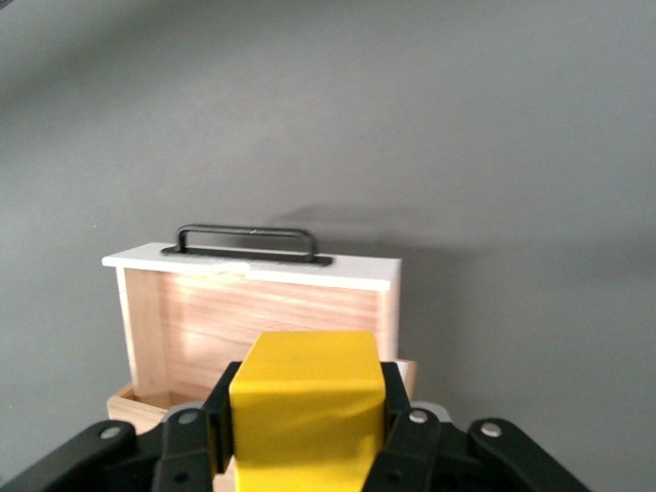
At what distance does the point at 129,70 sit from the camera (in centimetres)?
54.3

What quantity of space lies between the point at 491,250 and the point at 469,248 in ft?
0.083

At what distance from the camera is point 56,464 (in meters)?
0.096

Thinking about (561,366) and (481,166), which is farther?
(561,366)

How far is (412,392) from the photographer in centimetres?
57.0

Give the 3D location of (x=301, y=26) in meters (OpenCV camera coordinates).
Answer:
(-0.034, -0.261, 0.465)

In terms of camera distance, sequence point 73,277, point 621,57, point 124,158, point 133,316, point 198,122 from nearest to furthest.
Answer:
point 621,57
point 133,316
point 198,122
point 124,158
point 73,277

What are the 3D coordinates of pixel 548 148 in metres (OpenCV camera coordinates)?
(0.241, -0.110, 0.434)

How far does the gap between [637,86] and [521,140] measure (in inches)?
4.50

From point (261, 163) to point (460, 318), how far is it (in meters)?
0.335

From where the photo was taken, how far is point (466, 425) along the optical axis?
567mm

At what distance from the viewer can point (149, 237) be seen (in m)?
0.620

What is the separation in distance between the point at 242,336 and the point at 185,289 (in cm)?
9.3

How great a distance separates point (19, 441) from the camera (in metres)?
0.889

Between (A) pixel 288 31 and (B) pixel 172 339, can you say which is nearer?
(A) pixel 288 31

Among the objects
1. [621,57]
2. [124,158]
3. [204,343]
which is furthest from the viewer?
[124,158]

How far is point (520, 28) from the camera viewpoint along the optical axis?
0.407 meters

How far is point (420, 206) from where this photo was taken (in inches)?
19.37

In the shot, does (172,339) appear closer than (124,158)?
Yes

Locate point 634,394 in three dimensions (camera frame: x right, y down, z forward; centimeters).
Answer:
(38.0, 18.3, 49.1)

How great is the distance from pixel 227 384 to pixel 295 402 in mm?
32

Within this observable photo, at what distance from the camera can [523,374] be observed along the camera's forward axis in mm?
522

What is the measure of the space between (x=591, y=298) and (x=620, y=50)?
0.886 feet
